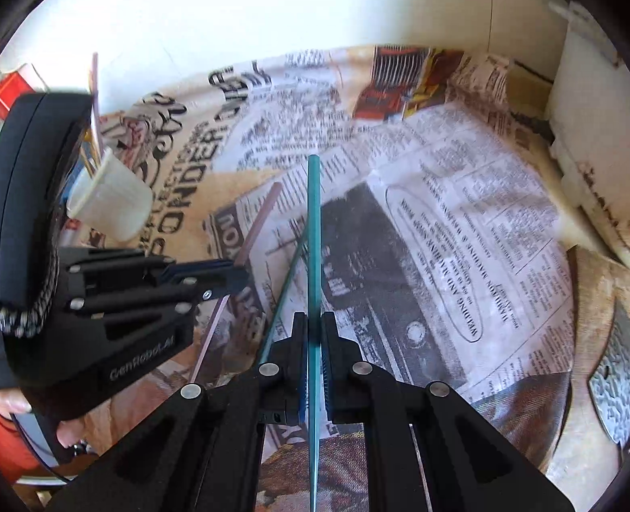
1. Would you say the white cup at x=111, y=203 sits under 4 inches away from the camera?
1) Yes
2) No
2
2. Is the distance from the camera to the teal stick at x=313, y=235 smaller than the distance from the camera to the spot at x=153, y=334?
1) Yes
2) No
2
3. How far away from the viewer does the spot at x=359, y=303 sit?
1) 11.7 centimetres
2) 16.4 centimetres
2
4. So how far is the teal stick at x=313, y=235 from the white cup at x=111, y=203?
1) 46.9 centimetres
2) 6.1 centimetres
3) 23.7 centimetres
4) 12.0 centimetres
3
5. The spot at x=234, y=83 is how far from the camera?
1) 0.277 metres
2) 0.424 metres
1
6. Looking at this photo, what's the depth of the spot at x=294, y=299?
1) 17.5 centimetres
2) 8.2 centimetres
1
